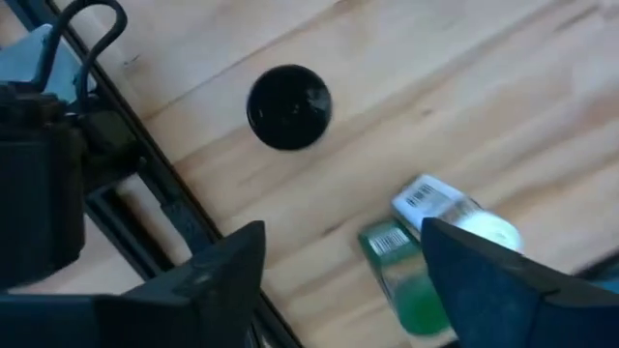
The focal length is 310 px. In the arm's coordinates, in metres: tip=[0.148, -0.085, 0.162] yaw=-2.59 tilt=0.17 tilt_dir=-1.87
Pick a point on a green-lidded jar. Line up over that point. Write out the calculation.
Green-lidded jar: pixel (404, 284)
Spot straight below the gripper: (297, 151)
Gap right in the image: about 0.063 m
Gap up in the image: about -0.077 m
Image right, in the arm's axes = (cos(yaw), sin(yaw)) = (cos(-2.59), sin(-2.59)) = (-0.852, -0.524)
Image up, in the arm's axes = (-sin(yaw), cos(yaw)) = (0.524, -0.852)
Move = gap right * image right + gap up * image up = 0.063 * (-0.852, -0.524) + (-0.077) * (0.524, -0.852) = (-0.094, 0.033) m
Target = tip + move = (0.148, -0.085) + (-0.094, 0.033) = (0.054, -0.052) m
Distance to move = sqrt((-0.094)^2 + 0.033^2) = 0.100 m
Lined up before the move (within 0.02 m)? 0.100 >= 0.02, so no
